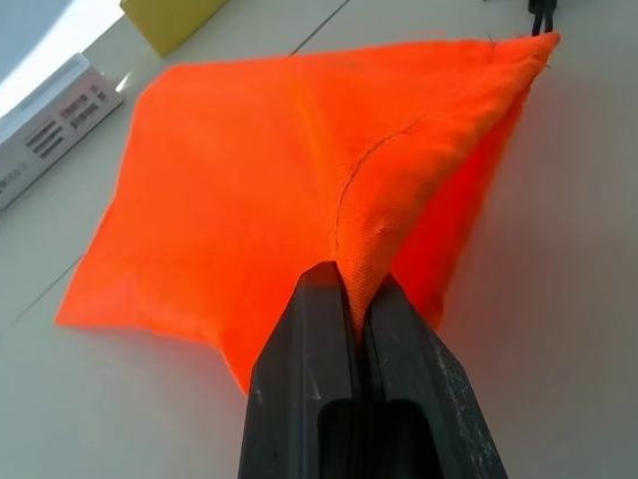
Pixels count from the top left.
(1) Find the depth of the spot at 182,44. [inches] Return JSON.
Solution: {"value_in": 14.7}
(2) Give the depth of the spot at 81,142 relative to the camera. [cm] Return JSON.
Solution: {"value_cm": 35.4}
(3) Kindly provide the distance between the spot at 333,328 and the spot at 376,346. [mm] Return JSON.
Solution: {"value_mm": 7}
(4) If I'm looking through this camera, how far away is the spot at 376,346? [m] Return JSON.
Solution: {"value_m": 0.068}
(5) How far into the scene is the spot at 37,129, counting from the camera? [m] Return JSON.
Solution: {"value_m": 0.340}
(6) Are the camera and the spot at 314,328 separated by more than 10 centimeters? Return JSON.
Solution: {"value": false}
